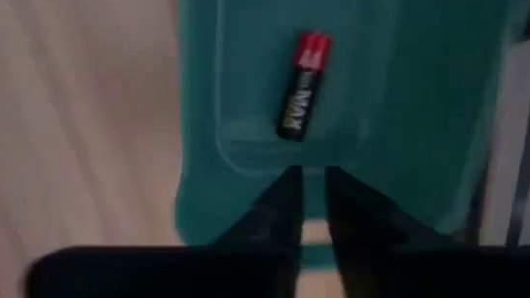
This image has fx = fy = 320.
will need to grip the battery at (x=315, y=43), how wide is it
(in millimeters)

14 mm.

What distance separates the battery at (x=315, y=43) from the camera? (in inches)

5.4 in.

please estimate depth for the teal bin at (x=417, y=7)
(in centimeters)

13.5 cm.

